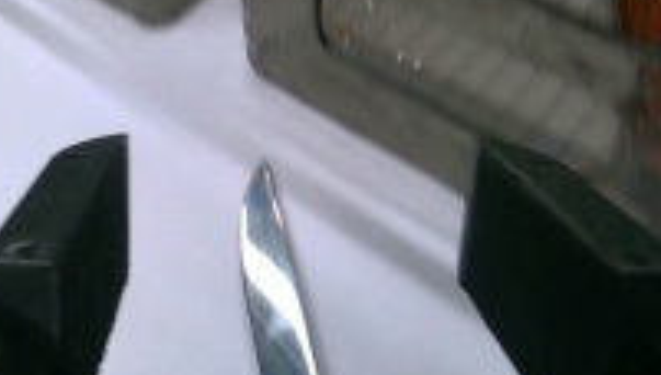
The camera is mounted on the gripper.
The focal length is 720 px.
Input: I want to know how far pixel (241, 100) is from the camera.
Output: 23.7 cm
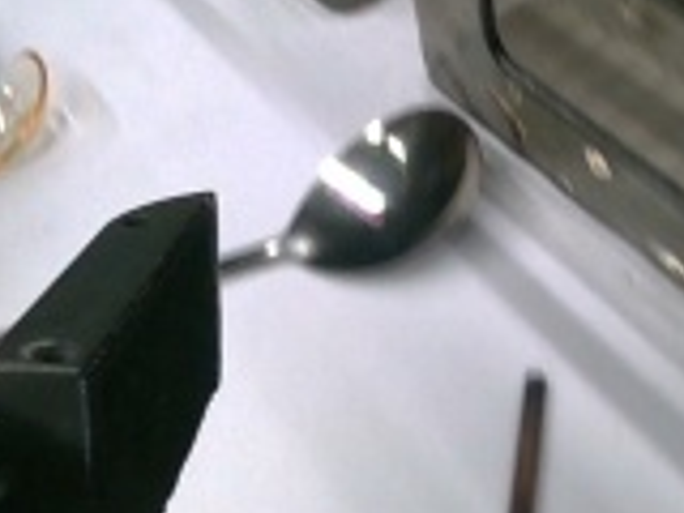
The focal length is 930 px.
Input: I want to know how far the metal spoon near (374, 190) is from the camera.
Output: 20.5 cm
